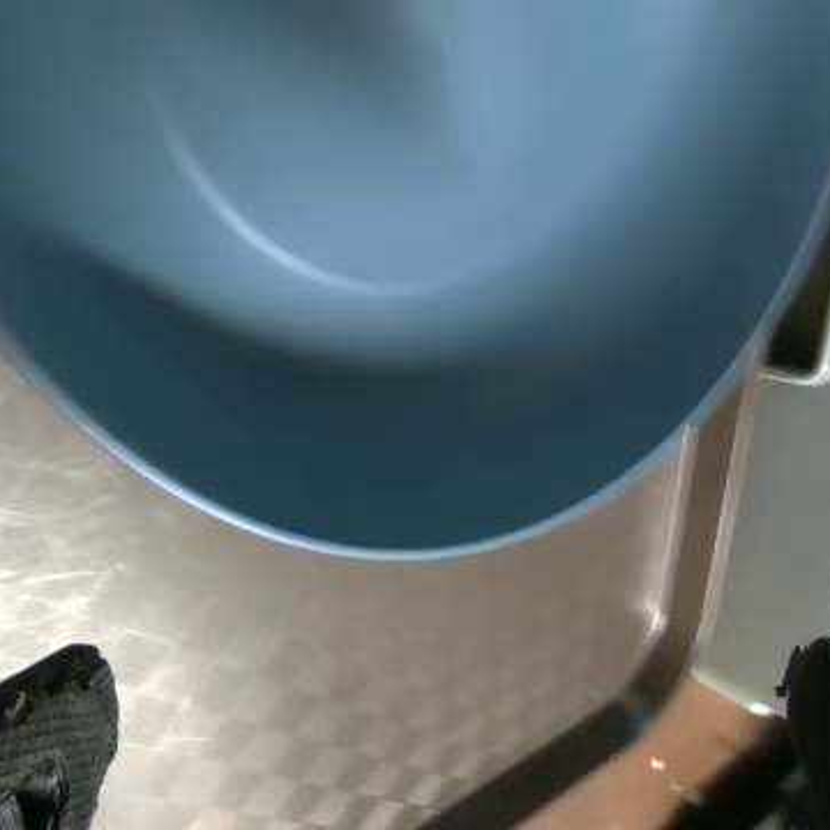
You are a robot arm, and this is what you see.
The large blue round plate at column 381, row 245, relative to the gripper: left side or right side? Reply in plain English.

With respect to the fingers, the large blue round plate at column 381, row 245 is located on the left.

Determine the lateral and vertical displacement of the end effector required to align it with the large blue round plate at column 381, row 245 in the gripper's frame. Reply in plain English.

Aligning the claw with the large blue round plate at column 381, row 245 in the gripper frame takes 0.014 metres left and 0.032 metres up.

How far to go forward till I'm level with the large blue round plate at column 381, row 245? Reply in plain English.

Moving straight along its axis, the tool tip reaches the level of the large blue round plate at column 381, row 245 after 0.097 metres.

